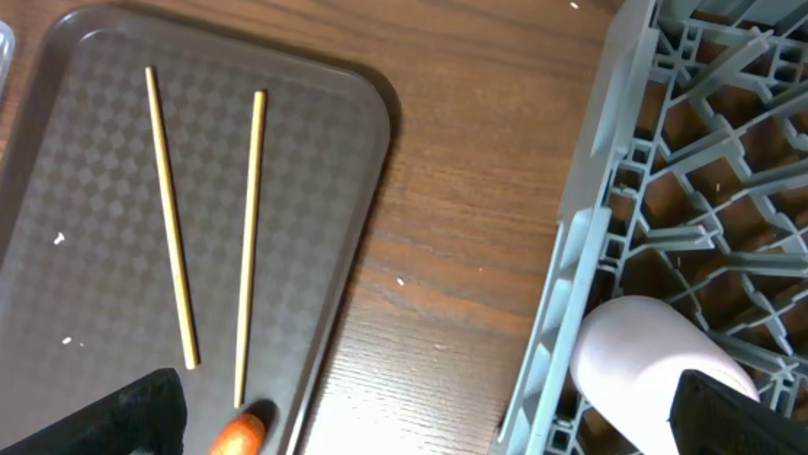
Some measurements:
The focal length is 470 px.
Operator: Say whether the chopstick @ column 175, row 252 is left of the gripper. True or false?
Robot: True.
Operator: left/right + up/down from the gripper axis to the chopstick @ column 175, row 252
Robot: Left by 20.6 cm, down by 9.2 cm.
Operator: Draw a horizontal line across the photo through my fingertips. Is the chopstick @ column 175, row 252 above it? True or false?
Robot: True.
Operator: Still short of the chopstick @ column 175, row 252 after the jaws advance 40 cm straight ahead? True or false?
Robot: False.
